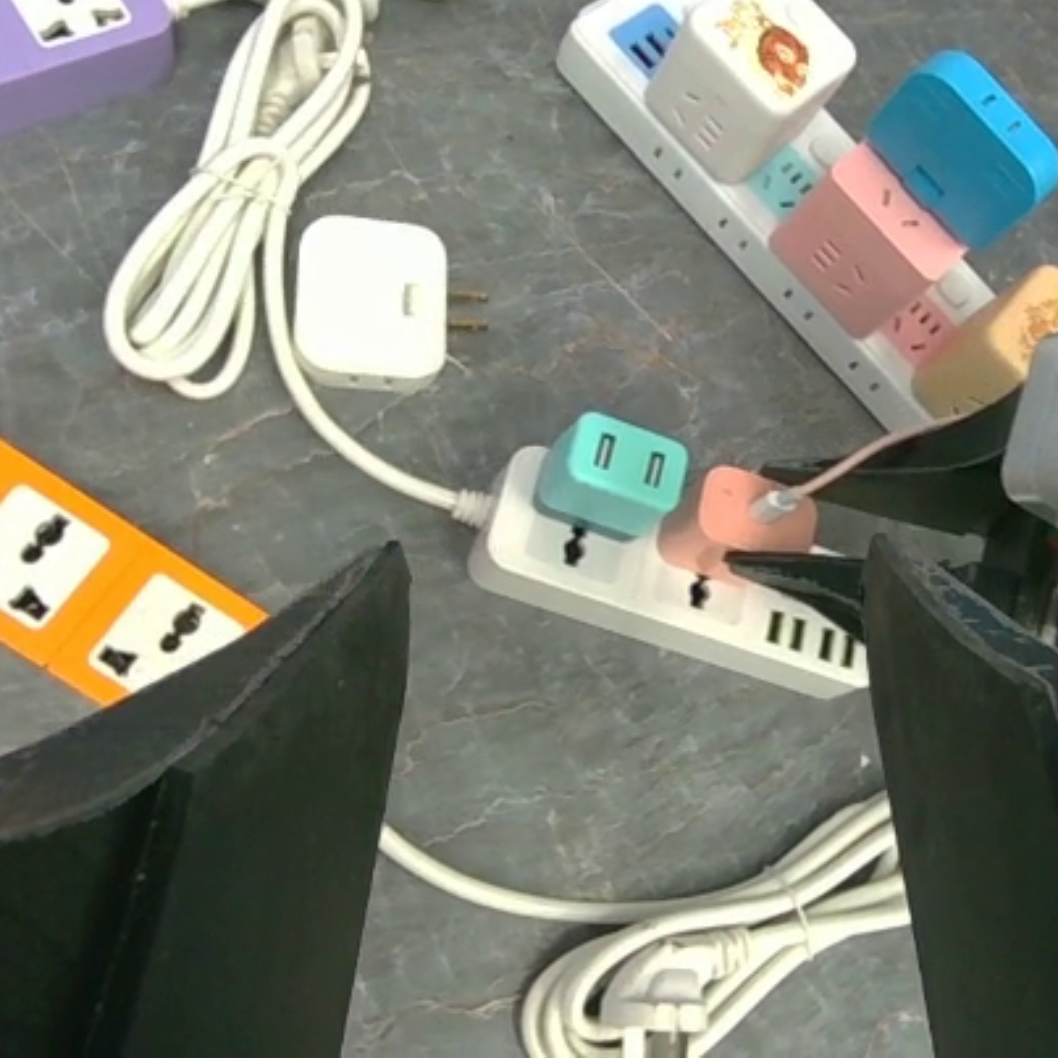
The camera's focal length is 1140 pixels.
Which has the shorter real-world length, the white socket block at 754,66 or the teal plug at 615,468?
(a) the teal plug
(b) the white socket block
a
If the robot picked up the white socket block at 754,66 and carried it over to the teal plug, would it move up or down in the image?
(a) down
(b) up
a
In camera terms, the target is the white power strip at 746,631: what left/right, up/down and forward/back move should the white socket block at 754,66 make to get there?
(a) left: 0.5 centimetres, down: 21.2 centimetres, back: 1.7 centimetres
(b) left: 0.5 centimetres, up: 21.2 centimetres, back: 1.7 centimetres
a
